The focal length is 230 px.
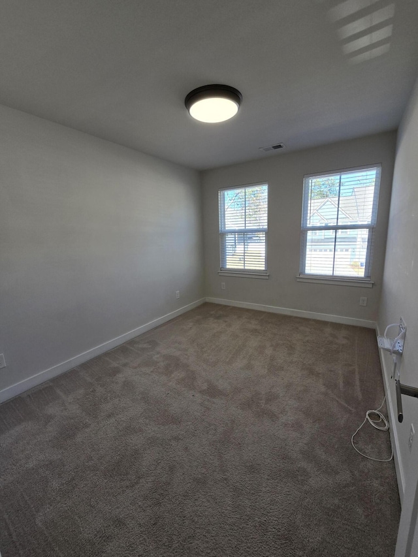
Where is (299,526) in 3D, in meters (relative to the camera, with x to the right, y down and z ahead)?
(0.44, 1.20, 1.11)

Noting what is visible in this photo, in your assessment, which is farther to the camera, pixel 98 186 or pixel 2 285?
pixel 98 186

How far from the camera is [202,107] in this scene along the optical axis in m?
1.88

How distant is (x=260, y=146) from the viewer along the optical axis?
10.1 ft

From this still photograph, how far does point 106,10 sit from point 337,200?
10.2ft

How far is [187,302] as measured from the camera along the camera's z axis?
424cm

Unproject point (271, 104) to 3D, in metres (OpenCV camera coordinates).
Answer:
(0.56, -1.56, 2.05)

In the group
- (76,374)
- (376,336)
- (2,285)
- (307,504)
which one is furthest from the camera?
(376,336)

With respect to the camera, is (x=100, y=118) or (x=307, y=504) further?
(x=100, y=118)

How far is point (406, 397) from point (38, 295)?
3.01 metres

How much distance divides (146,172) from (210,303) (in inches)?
102

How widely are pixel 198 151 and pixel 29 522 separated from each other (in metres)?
3.71

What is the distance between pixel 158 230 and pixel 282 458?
3015mm

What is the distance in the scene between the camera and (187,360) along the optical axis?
102 inches

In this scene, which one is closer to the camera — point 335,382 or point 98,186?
point 335,382

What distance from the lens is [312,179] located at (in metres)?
3.34

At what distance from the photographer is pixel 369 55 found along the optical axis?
153 cm

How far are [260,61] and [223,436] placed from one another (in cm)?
258

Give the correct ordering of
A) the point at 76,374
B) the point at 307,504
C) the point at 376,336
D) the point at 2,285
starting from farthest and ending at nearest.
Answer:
the point at 376,336 > the point at 76,374 > the point at 2,285 > the point at 307,504

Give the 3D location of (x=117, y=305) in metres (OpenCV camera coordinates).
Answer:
(-1.19, 0.35, 2.97)

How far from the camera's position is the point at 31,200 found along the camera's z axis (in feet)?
6.95

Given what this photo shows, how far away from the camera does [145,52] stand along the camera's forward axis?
1.44 m

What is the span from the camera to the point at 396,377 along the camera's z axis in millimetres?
1668
